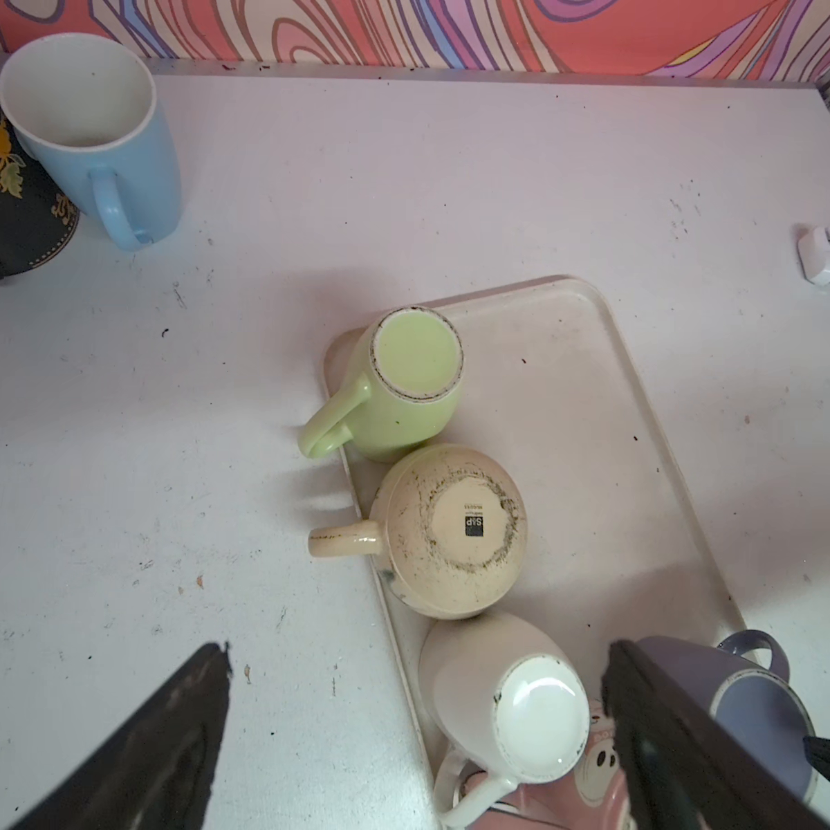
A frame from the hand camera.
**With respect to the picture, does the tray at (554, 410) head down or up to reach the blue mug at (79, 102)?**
Up.

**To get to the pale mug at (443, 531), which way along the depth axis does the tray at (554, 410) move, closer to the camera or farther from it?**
Closer.

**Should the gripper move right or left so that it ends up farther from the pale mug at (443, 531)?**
Left.

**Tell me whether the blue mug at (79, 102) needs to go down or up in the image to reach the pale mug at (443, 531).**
Down.

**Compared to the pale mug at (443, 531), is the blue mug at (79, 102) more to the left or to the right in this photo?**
Left.

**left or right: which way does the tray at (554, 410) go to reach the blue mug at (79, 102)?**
Left.

